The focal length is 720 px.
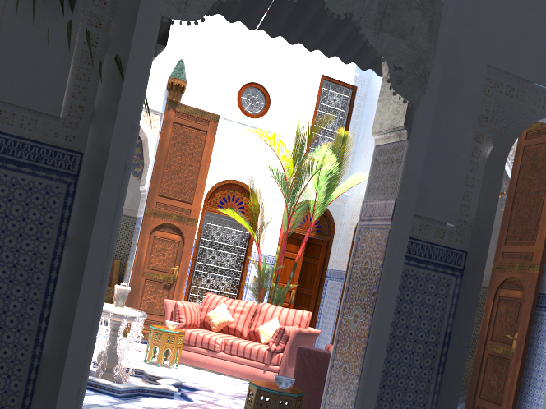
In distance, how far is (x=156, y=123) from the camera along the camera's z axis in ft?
24.9

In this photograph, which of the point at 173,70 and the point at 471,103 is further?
the point at 173,70

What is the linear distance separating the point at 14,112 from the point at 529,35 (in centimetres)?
241

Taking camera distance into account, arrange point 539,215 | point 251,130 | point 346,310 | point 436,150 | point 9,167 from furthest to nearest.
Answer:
point 251,130 > point 539,215 > point 436,150 > point 346,310 > point 9,167

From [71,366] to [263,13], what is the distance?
6.87ft

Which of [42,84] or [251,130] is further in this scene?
[251,130]

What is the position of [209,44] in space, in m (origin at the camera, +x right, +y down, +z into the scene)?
(-0.67, -1.67, 7.84)

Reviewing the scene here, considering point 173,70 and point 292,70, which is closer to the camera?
point 173,70

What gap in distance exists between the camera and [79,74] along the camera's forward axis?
2.77 m

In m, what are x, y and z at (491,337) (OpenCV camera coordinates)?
(1.69, 1.03, 5.47)

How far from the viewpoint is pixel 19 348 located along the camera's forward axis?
2647mm

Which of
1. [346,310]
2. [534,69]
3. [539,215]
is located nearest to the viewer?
[346,310]

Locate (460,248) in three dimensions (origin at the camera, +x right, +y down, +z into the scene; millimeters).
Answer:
(896, 210, 3409)

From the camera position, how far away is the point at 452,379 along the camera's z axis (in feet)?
10.8

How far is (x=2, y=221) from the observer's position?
8.68 feet

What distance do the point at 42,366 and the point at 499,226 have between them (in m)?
7.67

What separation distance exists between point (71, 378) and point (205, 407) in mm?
2204

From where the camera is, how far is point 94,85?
2791 mm

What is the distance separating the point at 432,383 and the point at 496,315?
7.73 ft

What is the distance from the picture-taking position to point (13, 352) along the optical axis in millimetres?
2638

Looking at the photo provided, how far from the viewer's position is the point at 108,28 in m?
2.82

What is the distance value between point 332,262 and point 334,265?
0.04 meters

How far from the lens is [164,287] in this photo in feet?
24.6
